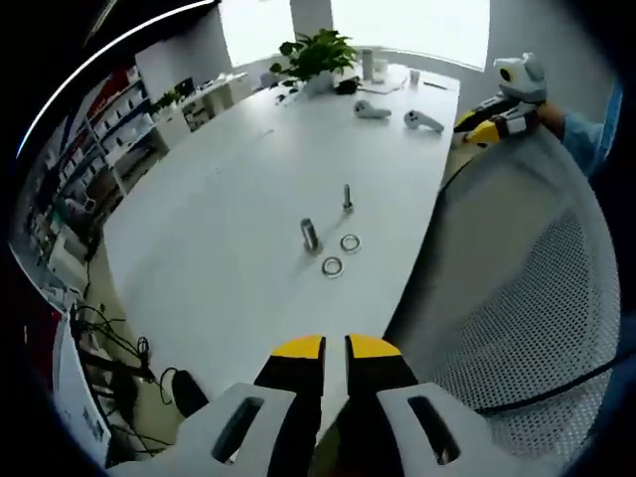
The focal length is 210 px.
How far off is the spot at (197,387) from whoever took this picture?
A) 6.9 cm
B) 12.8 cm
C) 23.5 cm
C)

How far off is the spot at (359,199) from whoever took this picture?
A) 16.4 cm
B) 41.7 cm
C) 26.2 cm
B)

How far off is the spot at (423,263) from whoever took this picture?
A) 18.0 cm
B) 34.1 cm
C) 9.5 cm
B)

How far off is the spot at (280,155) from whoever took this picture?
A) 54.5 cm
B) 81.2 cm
A)

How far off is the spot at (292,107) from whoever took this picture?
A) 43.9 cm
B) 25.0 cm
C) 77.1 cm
C)

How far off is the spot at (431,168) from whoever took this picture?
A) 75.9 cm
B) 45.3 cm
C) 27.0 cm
B)

